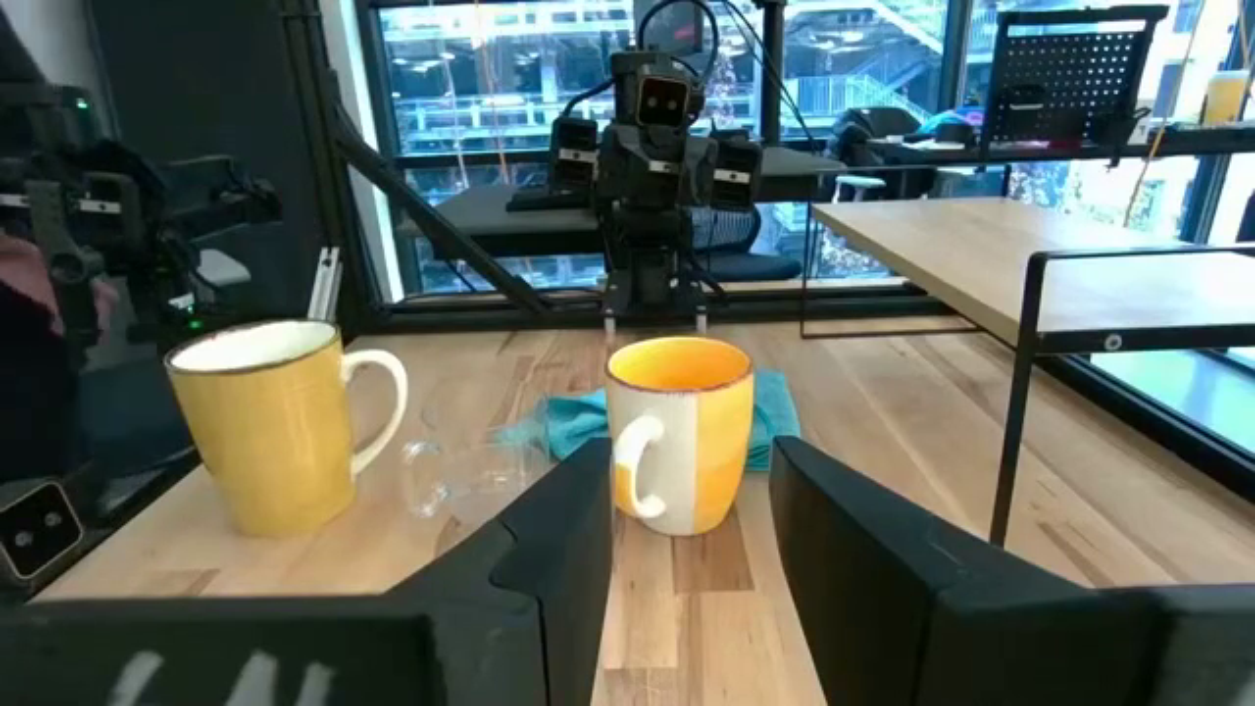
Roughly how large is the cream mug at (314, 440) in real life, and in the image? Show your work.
Actual size ≈ 13.6 cm
Opposite edges: (265, 323), (343, 509)
Size in the image = √((343 - 265)² + (509 - 323)²) = 202 px
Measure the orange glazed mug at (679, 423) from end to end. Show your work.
Actual size ≈ 12.1 cm
Opposite edges: (679, 338), (679, 534)
Size in the image = 534 - 338 = 196 px
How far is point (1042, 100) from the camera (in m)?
2.139
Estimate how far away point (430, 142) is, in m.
3.630
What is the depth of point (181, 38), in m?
2.334
